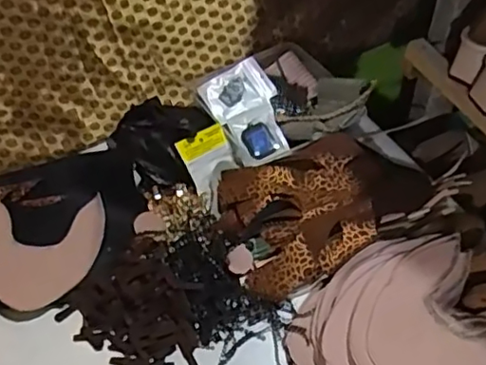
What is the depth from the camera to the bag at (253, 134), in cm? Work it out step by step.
Opposite edges: (252, 102), (278, 158)
Physical span parallel to the image plane ≈ 8.7 cm
Apparent span = √((278 − 252)² + (158 − 102)²) = 62 px
Focal length ≈ 600 px
Distance = focal length × physical span ÷ apparent span = 600 × 8.7 ÷ 62 = 84.2 cm
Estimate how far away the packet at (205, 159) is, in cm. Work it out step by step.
Opposite edges: (184, 139), (210, 195)
Physical span parallel to the image plane ≈ 8.3 cm
Apparent span = √((210 − 184)² + (195 − 139)²) = 62 px
Distance = focal length × physical span ÷ apparent span = 600 × 8.3 ÷ 62 = 80.3 cm
